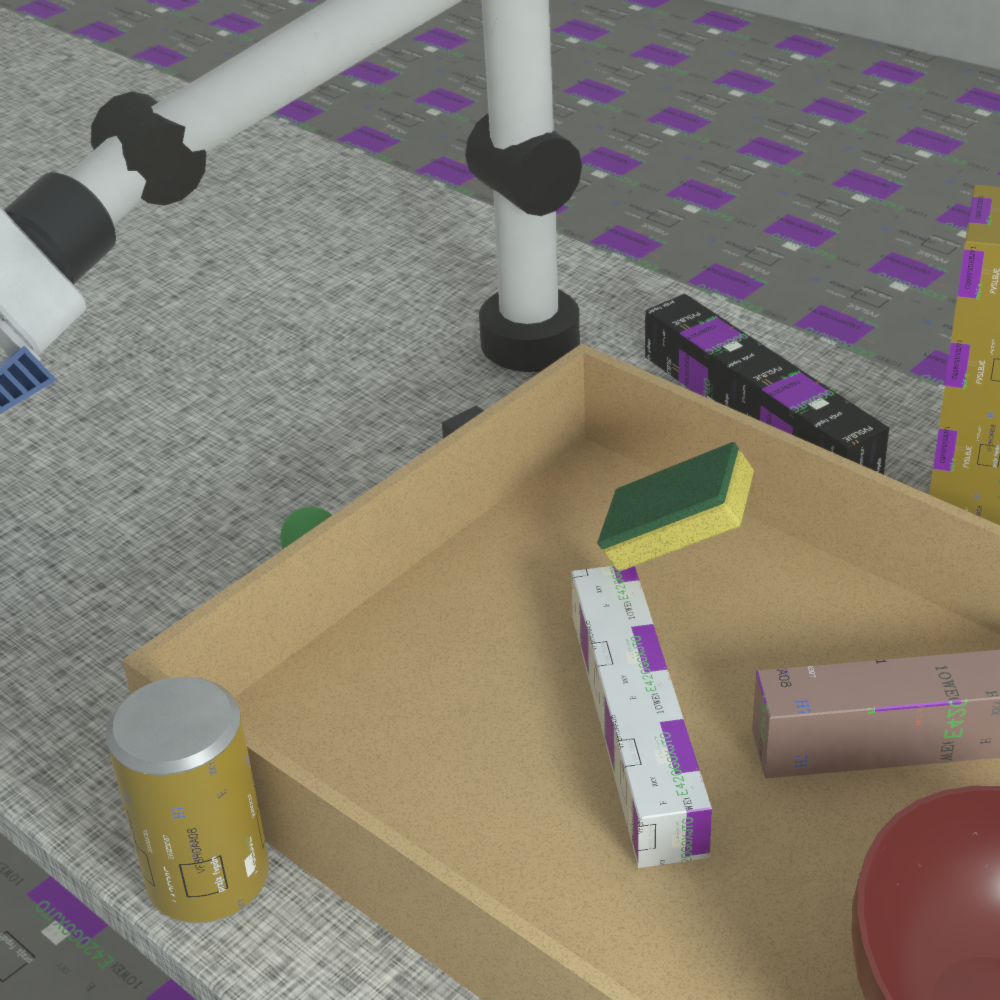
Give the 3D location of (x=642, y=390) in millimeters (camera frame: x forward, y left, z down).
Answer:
(1151, -95, -73)

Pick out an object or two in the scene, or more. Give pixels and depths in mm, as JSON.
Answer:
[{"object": "sponge", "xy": [676, 507], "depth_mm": 1008}, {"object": "box", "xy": [758, 381], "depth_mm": 1192}]

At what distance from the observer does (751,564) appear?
1.103 meters

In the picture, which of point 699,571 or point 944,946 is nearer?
point 944,946

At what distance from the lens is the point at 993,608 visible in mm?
1036

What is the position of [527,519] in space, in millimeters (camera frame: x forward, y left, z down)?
(1149, -18, 13)

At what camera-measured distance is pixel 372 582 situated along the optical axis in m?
1.091

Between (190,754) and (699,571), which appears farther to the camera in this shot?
(699,571)

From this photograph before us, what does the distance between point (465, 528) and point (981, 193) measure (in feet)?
1.270

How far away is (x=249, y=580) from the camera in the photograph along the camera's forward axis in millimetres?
1002

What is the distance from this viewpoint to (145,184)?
115.2cm

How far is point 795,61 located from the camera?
3415mm

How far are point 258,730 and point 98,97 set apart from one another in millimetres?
905

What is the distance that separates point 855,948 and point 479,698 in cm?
31.9

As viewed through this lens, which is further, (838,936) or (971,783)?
(971,783)

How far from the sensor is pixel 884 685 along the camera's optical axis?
0.946 metres

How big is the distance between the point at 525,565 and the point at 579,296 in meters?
0.332

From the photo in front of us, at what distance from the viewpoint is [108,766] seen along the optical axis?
0.994 m
